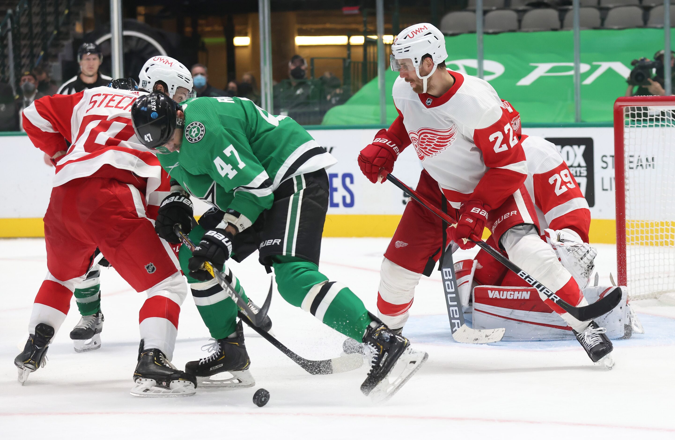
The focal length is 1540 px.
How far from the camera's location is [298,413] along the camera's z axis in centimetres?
439

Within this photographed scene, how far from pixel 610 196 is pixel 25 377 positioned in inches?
298

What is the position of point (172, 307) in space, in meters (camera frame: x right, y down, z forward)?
(-0.54, 0.29, 5.05)

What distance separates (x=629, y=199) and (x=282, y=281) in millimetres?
5027

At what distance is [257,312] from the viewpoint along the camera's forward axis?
482cm

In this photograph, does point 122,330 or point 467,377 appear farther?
point 122,330

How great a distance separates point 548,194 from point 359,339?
256 centimetres

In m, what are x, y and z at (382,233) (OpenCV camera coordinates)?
(0.40, 0.12, 13.54)

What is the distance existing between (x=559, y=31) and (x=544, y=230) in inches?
306

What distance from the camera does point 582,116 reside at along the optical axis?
13.1 metres

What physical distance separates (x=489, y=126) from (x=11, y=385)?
185 cm

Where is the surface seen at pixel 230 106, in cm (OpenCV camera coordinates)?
(-33, -35, 471)

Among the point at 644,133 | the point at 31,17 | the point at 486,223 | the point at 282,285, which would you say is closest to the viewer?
the point at 282,285

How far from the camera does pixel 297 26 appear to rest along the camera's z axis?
1498 cm

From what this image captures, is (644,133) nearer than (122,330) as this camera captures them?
No

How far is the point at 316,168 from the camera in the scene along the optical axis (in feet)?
15.7

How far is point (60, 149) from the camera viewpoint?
6.10 meters

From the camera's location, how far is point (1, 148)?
14312mm

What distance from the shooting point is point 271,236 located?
15.2 feet

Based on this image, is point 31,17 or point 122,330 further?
point 31,17

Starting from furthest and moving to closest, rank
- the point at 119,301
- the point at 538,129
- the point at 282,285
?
the point at 538,129, the point at 119,301, the point at 282,285

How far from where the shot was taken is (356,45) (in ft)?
48.3

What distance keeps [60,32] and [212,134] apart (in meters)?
11.7
